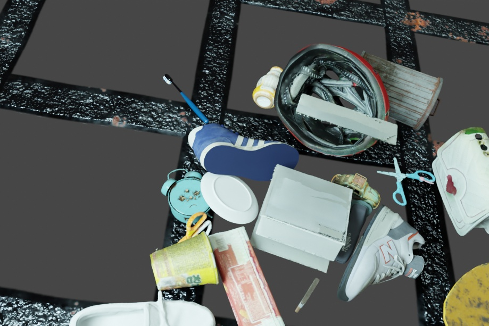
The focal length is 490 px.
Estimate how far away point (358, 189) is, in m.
1.02
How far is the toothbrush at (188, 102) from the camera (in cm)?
113.5
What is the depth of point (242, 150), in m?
1.00
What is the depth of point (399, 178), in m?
1.09
